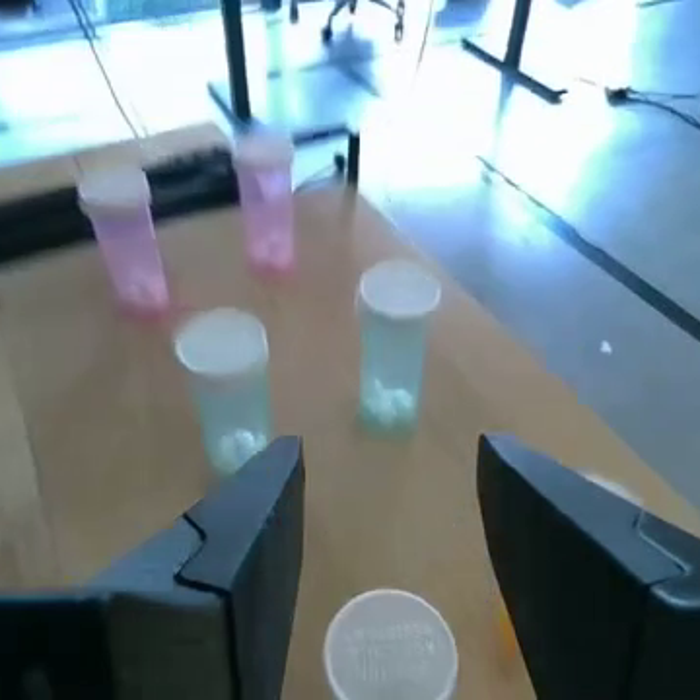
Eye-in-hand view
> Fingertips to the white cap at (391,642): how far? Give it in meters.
0.041
